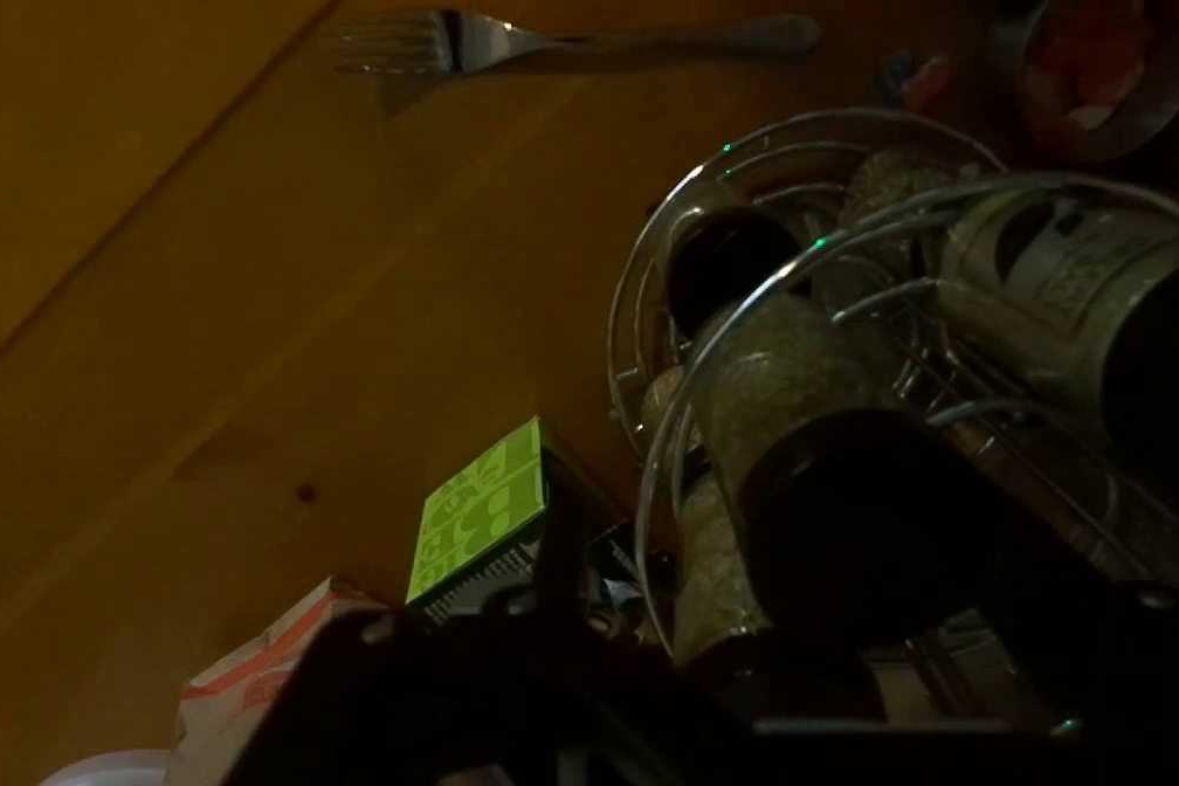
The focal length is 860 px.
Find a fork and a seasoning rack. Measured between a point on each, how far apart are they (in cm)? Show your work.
Fork: at (440, 39), depth ~ 31.9 cm
Seasoning rack: at (788, 165), depth ~ 35.0 cm
Gap in the image plane ~ 14.1 cm
Depth gap = 35.0 - 31.9 = 3.1 cm
Straight-line distance = sqrt(gap in the image plane**2 + depth gap**2) = sqrt(14.1**2 + 3.1**2) = 14.4 cm
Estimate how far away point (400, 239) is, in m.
0.355
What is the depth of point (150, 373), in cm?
37.1
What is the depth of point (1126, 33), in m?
0.337
